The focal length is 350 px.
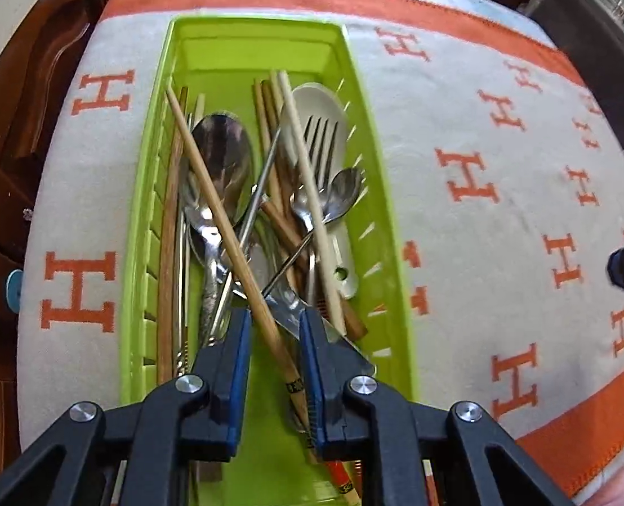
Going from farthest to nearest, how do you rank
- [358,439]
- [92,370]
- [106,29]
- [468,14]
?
[468,14] → [106,29] → [92,370] → [358,439]

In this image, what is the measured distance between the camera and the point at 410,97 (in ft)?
0.830

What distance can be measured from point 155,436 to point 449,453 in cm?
6.6

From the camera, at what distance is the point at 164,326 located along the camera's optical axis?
149 millimetres

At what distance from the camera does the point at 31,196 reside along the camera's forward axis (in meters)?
0.223

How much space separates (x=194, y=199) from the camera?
167 mm

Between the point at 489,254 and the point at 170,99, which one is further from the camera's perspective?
the point at 489,254

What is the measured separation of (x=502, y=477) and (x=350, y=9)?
372 millimetres

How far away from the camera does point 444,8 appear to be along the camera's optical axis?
33.5cm

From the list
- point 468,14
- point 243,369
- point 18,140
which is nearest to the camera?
point 243,369

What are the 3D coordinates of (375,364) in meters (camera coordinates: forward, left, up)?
(0.158, -0.031, -0.053)

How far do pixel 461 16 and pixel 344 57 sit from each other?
0.941 ft

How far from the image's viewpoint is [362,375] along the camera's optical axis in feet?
0.292

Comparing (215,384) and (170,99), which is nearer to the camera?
(215,384)

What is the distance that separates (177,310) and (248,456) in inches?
3.21

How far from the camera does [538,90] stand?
31.9cm

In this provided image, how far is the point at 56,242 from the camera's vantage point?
0.523 ft

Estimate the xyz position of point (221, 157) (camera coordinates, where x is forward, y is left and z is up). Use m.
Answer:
(0.160, 0.044, 0.047)

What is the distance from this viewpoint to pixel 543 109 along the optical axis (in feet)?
1.001

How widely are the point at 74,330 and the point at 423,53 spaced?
0.358 metres

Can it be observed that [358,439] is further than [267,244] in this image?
No

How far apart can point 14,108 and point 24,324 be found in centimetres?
17.7

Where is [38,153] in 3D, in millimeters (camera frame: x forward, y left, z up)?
(232, 246, 88)
